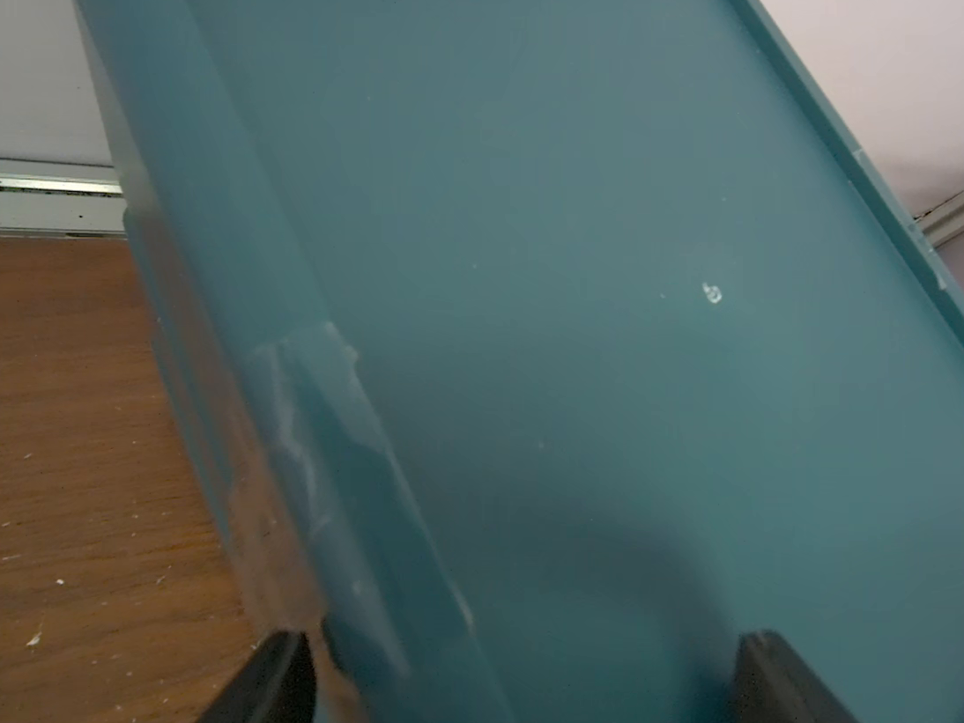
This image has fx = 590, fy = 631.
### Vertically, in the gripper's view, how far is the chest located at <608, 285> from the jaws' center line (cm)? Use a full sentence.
In the end effector's frame, the chest located at <608, 285>'s up/down displacement from the approach line is 3.1 cm up.

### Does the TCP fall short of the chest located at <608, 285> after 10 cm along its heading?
nope

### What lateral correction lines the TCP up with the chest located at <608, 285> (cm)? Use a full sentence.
The left-right offset of the chest located at <608, 285> with respect to the end effector is 1.5 cm to the right.

